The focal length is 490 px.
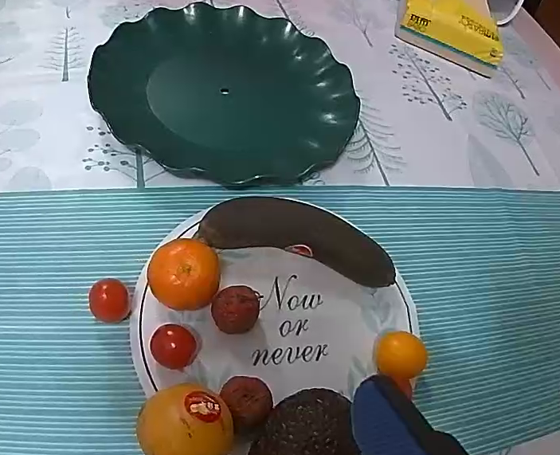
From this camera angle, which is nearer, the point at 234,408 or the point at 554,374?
the point at 234,408

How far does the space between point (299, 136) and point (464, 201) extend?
0.543 ft

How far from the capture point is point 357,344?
1.086 feet

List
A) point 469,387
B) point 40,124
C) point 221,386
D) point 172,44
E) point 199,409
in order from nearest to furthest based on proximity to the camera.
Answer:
point 199,409
point 221,386
point 469,387
point 40,124
point 172,44

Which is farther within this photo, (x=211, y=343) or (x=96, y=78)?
(x=96, y=78)

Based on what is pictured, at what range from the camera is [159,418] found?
0.748 ft

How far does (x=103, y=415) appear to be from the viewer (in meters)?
0.26

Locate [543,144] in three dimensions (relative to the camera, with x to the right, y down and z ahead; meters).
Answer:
(0.326, -0.097, 0.526)

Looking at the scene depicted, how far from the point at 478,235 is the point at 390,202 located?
89mm

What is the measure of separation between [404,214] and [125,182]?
9.04 inches

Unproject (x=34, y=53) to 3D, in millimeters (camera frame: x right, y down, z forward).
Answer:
(-237, -180, 427)

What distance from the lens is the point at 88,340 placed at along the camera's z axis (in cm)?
28.7

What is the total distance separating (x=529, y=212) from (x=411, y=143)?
142 millimetres

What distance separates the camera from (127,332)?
0.974ft

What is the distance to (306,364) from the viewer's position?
314mm

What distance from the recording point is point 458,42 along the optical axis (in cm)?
54.8

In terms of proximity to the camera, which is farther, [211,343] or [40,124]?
[40,124]

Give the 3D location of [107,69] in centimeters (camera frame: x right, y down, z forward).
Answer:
(-14.7, -14.2, 40.1)

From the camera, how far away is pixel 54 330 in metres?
0.28

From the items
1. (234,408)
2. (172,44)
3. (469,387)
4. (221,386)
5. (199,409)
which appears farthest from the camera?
(172,44)

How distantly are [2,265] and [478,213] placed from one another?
15.80 inches

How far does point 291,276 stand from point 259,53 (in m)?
0.25

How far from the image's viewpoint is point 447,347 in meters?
0.35
